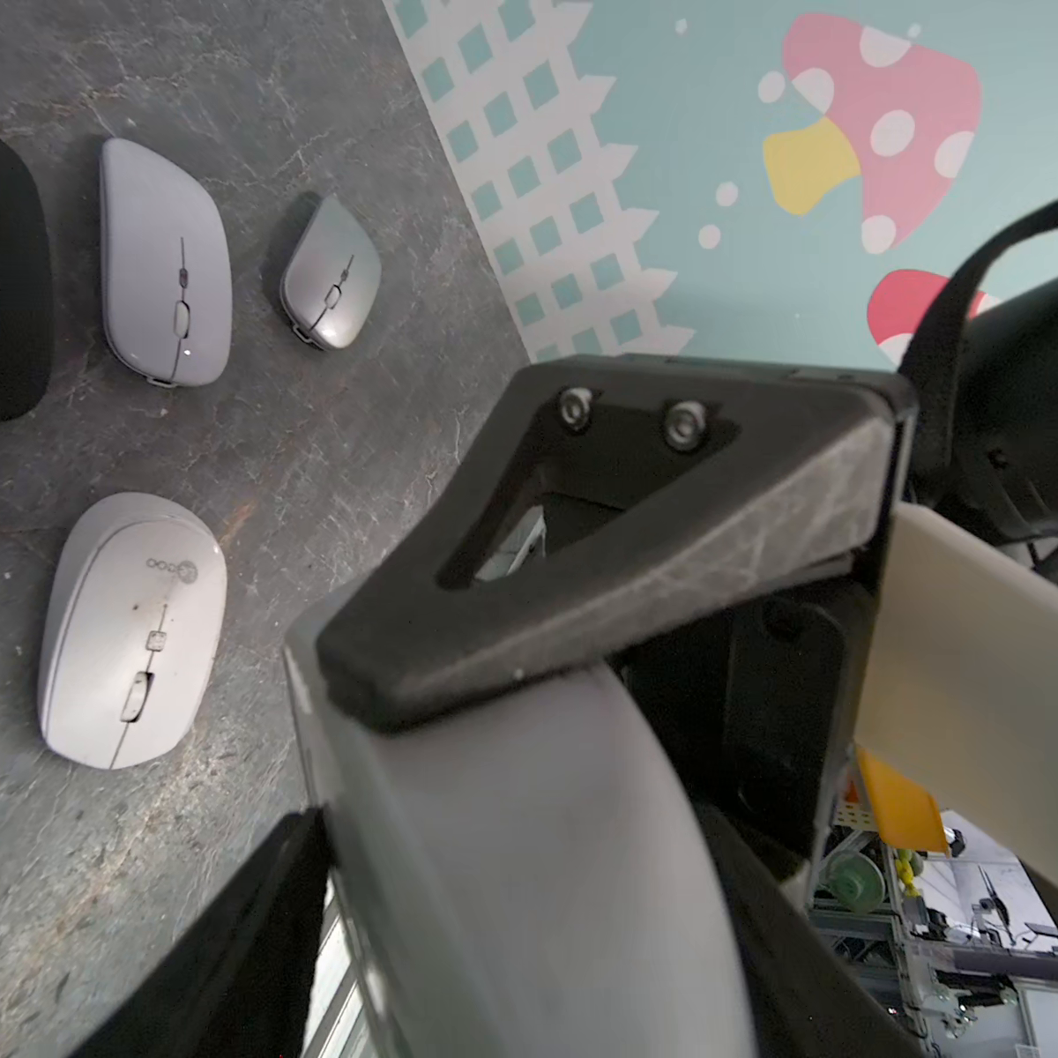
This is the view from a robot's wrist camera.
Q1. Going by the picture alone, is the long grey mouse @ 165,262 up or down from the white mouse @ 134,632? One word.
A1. up

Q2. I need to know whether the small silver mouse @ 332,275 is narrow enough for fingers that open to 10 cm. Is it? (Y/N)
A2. Y

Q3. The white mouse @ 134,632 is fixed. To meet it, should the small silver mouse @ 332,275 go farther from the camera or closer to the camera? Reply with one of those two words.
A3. closer

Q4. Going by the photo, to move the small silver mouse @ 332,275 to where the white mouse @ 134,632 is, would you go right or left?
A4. left

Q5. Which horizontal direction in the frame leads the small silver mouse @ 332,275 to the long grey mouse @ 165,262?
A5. left

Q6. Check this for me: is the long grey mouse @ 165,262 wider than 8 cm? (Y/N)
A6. N

